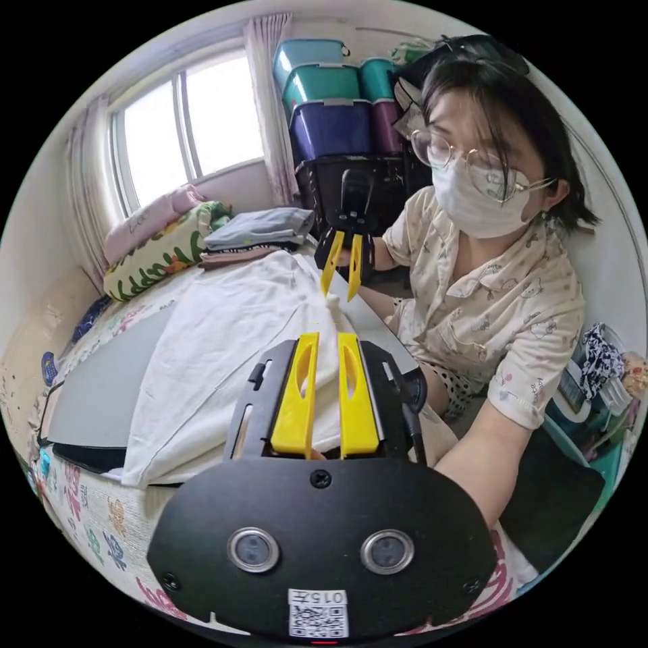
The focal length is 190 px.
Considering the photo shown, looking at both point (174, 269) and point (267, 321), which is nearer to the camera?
point (267, 321)

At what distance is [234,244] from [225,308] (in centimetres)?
69.4

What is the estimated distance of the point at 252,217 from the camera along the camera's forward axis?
1.173 m

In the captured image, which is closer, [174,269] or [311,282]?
[311,282]

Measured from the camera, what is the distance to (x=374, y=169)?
133.0 centimetres

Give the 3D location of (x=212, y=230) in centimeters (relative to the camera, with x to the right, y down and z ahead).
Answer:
(-103.8, -91.0, 139.1)

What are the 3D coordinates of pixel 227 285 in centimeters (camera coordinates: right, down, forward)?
(-42.2, -19.3, 73.0)

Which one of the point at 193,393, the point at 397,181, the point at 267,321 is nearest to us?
the point at 193,393

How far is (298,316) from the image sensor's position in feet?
1.604

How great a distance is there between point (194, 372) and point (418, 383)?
49.4cm

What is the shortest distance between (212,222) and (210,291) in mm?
1246

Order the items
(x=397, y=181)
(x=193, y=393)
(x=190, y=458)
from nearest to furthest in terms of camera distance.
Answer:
(x=190, y=458), (x=193, y=393), (x=397, y=181)

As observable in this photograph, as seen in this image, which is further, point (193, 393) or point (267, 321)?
point (267, 321)

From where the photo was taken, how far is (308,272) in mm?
676

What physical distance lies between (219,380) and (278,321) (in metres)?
0.209

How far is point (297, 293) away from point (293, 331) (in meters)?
0.171

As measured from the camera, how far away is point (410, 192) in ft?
4.386

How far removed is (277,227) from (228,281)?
0.525m

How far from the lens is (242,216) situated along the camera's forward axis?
48.57 inches

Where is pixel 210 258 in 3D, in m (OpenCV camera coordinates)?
(-0.779, -0.485, 1.081)

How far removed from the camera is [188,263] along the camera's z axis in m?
1.422

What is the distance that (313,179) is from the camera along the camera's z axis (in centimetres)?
130.0

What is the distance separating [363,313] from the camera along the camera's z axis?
0.462 m
